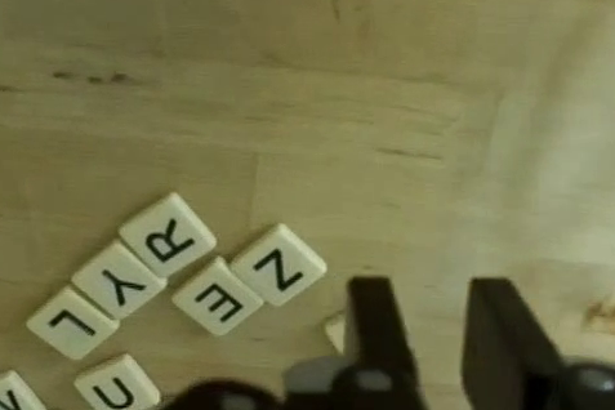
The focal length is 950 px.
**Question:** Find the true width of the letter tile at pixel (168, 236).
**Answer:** 2.0 centimetres

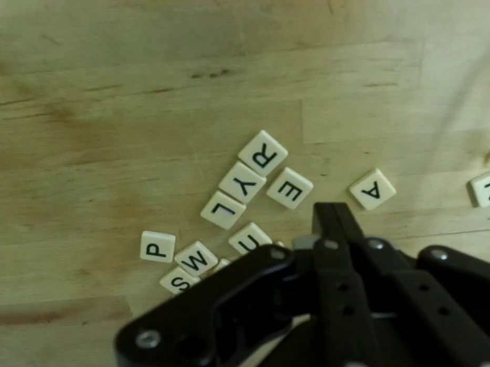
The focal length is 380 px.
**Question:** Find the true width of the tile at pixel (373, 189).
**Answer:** 2.0 centimetres

